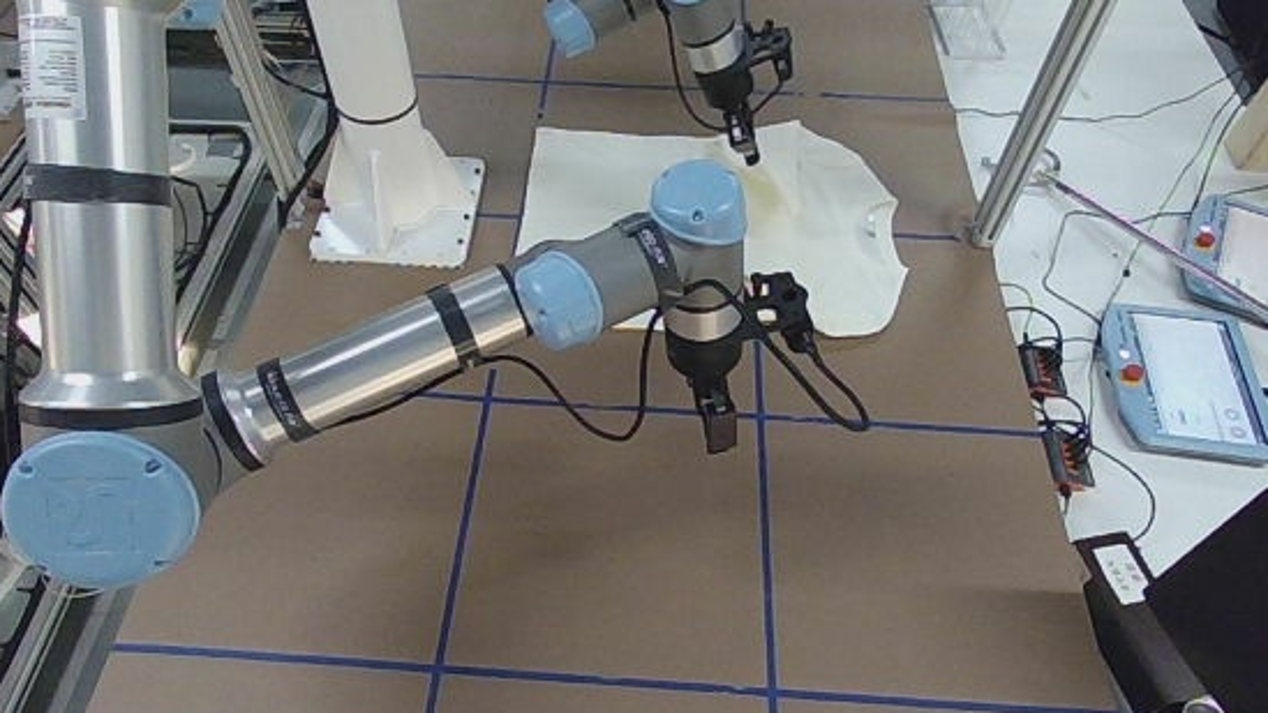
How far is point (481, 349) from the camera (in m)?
0.78
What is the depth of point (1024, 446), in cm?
120.6
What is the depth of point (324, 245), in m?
1.42
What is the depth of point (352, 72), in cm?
120.0
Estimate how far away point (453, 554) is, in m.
1.11
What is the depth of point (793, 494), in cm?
116.3
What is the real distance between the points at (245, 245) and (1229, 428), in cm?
248.6
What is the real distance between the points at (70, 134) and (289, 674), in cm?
67.5
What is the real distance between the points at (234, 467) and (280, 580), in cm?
39.9
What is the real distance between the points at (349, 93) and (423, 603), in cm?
73.6
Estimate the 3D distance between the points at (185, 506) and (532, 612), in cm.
54.5
